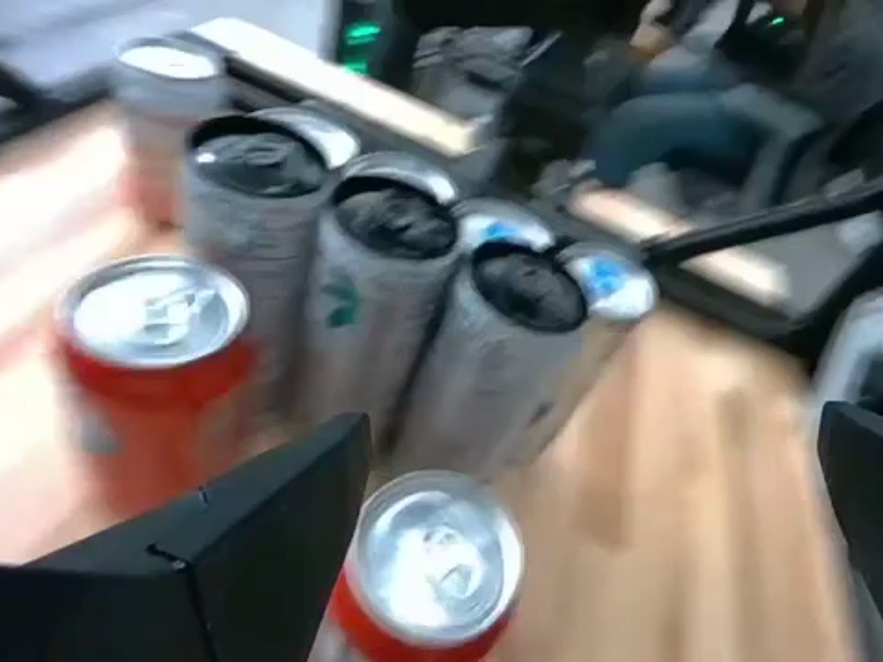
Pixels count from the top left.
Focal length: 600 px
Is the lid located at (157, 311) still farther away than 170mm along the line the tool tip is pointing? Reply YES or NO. NO
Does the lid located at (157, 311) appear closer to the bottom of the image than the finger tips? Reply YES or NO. NO.
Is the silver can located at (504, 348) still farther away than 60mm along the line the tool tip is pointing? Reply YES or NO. YES
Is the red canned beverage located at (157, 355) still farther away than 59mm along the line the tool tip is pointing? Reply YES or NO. YES
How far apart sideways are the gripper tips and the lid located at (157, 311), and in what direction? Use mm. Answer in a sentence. The side-to-side move that centers the gripper on the lid located at (157, 311) is 141mm left.
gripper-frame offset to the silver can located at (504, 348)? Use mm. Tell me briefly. It's 19mm left, 27mm down and 117mm forward.
